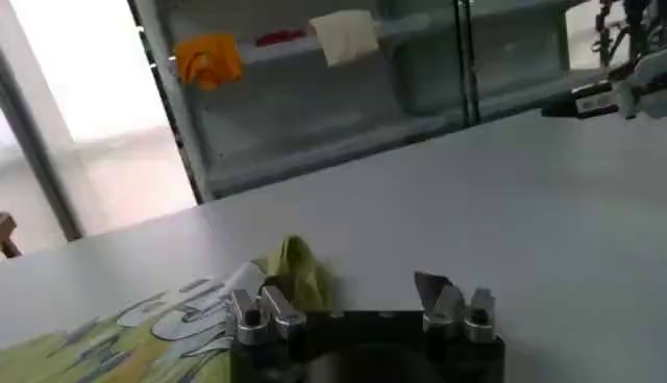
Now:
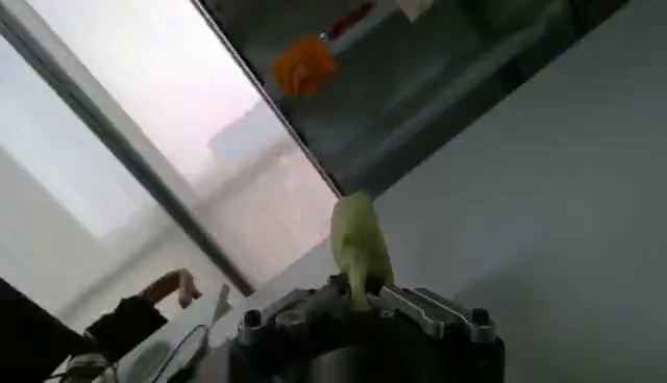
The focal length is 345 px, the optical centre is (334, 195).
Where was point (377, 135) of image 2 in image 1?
[266, 155]
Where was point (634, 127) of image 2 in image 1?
[353, 228]
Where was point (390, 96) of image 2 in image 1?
[300, 124]
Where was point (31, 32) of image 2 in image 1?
out of view
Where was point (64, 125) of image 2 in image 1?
out of view
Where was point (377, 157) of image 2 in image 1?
[250, 175]
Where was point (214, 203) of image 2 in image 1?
[81, 155]
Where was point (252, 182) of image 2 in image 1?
[134, 151]
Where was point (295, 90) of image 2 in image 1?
[190, 77]
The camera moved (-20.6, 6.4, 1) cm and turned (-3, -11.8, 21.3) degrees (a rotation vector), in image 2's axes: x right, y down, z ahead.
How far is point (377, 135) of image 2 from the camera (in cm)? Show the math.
Same point in image 1: (266, 155)
Lens distortion: small
Corrected for the turn = (266, 155) rotated by (3, 11.8, -21.3) degrees = (323, 152)
Shift in x = 323 - 377 = -54 px
Pixels from centre = 323 - 334 = -11 px
Depth = (focal length * move right - pixels from centre * move ahead) / shift = (345 * (-20.6) - (-11) * 1) / (-54) = (-7107 - (-11)) / (-54) = -7096 / (-54) = 131.4 cm
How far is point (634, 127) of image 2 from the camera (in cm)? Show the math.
Same point in image 1: (353, 228)
Lens distortion: small
Corrected for the turn = (353, 228) rotated by (3, 11.8, -21.3) degrees = (432, 188)
Shift in x = 432 - 634 = -202 px
Pixels from centre = 432 - 334 = 98 px
Depth = (focal length * move right - pixels from centre * move ahead) / shift = (345 * (-20.6) - 98 * 1) / (-202) = (-7107 - 98) / (-202) = -7205 / (-202) = 35.7 cm
